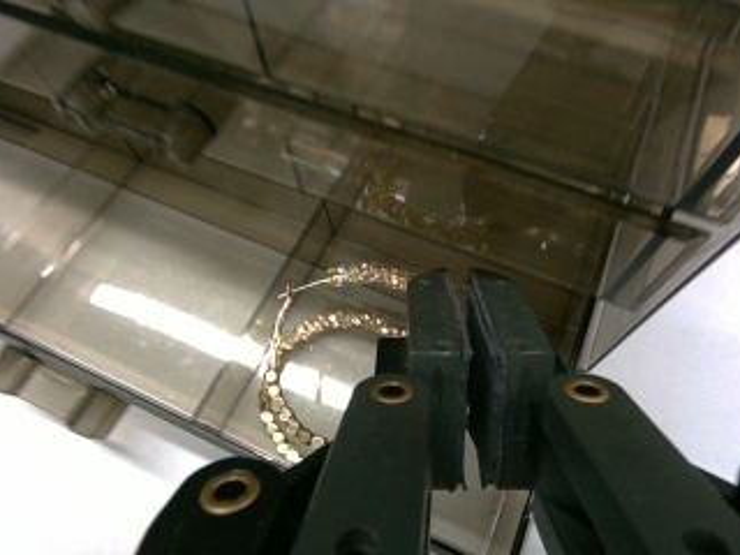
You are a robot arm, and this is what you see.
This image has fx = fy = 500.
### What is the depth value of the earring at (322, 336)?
14.5 cm

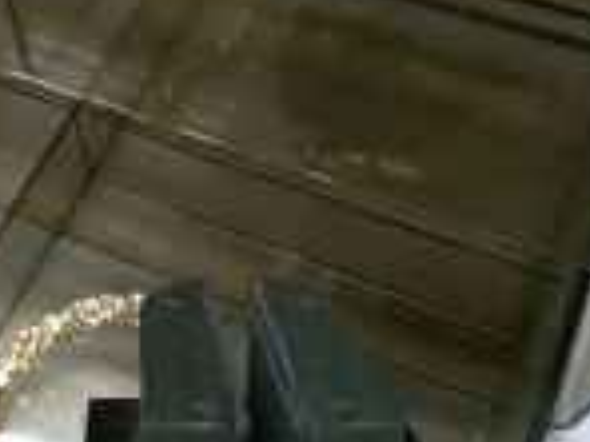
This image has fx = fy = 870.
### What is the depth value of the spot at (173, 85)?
10.6 cm

